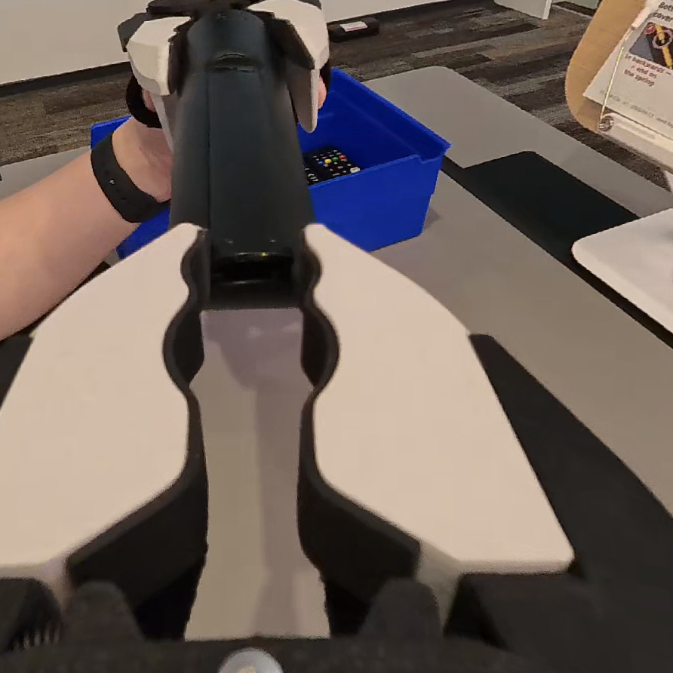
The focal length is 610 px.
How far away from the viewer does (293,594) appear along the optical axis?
371 mm

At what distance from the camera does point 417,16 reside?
329.6cm

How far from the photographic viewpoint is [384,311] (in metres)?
0.102

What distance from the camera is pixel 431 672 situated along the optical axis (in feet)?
0.185

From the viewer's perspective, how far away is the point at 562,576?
0.070 m

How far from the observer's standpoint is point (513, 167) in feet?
2.314

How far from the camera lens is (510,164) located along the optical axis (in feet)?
2.328

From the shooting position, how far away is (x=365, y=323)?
0.326 feet
